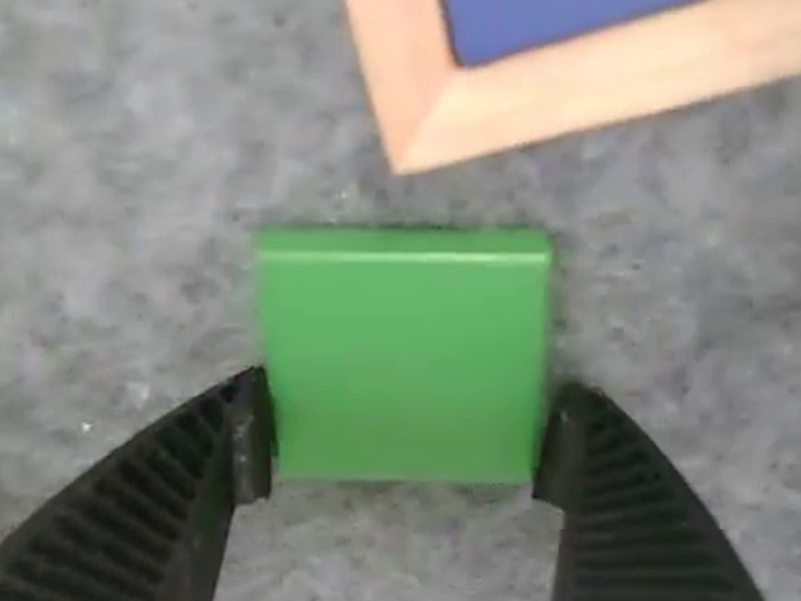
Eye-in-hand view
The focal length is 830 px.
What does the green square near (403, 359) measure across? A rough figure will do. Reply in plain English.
The green square near (403, 359): about 40 mm.

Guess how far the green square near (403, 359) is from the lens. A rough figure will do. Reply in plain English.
Around 119 mm.

